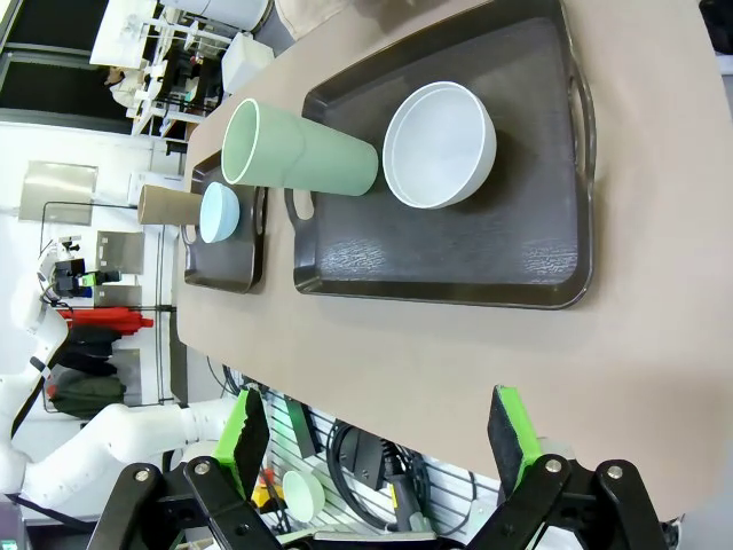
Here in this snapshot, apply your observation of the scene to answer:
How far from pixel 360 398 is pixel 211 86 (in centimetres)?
308.1

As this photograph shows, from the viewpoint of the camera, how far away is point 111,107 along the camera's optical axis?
345.9cm

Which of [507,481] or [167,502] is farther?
[507,481]

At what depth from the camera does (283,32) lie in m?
2.543

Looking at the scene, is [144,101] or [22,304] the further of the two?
[144,101]

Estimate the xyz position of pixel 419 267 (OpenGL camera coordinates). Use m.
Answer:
(0.048, 0.016, -0.418)

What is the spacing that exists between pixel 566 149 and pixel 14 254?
4.559m

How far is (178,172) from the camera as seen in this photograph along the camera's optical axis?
13.248 ft

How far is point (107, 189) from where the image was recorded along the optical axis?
3568mm

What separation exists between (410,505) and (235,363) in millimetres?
422

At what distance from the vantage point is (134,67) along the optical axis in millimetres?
2487

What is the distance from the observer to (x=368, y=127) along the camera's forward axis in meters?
0.481

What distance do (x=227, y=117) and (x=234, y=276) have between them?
0.376 meters

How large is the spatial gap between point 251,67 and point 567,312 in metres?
2.700

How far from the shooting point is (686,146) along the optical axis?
228 mm

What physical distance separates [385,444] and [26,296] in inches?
35.00

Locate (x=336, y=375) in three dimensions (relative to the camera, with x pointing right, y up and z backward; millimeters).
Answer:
(-46, -117, -522)

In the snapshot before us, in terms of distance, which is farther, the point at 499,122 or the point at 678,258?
the point at 499,122

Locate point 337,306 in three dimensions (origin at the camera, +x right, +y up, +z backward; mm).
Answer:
(-44, -29, -520)

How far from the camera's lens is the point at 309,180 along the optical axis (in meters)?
0.414

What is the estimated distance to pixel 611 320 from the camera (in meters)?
0.277

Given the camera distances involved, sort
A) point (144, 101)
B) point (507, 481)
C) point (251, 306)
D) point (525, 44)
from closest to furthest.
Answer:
point (507, 481)
point (525, 44)
point (251, 306)
point (144, 101)

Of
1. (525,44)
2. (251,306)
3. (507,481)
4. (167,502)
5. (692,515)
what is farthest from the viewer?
(251,306)
